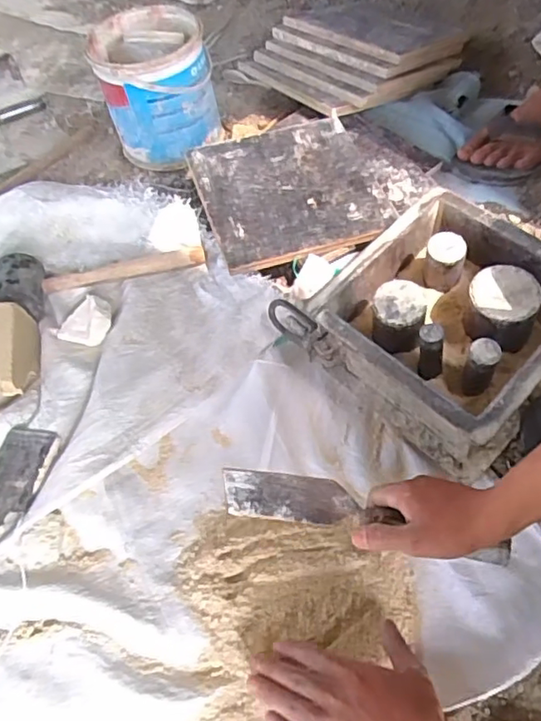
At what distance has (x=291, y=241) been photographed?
2.535 ft

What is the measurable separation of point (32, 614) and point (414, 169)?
0.747 meters

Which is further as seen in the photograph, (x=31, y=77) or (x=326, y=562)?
(x=31, y=77)

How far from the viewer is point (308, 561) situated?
602mm

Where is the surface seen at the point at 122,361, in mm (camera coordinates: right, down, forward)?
(-180, -1, 745)

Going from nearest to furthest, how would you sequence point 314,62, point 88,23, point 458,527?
point 458,527 < point 314,62 < point 88,23

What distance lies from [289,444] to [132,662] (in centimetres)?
26.2

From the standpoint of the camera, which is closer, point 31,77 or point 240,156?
point 240,156

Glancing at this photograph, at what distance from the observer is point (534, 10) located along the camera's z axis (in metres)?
1.136

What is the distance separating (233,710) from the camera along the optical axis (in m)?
0.547

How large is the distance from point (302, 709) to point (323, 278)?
0.480 metres

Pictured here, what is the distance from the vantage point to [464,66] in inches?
40.13

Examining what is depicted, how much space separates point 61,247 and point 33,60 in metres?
0.544

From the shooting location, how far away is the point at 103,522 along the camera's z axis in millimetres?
655

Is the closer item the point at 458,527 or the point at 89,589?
the point at 458,527

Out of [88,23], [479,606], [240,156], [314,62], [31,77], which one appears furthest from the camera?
[88,23]

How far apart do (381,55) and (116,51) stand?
413mm

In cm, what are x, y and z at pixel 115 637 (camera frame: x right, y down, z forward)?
(-14.6, 26.4, 59.9)

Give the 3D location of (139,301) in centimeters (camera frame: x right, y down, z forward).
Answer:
(-17.4, -8.2, 80.5)

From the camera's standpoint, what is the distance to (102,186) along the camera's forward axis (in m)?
0.920

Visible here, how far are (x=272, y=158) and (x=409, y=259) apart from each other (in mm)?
269

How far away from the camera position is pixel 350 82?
0.918 metres

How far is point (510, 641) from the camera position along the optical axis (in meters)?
0.542
